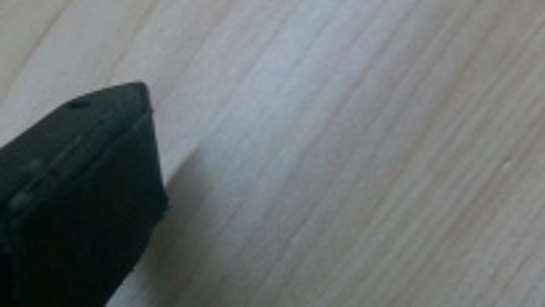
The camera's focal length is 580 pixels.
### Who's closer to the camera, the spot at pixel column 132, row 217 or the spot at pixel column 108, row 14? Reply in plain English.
the spot at pixel column 132, row 217

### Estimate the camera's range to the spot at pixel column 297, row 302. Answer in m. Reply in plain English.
Close to 0.094 metres.

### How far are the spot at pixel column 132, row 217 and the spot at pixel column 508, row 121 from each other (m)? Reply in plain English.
0.063 metres

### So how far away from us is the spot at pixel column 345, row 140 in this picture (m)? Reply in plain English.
Around 0.102 metres.

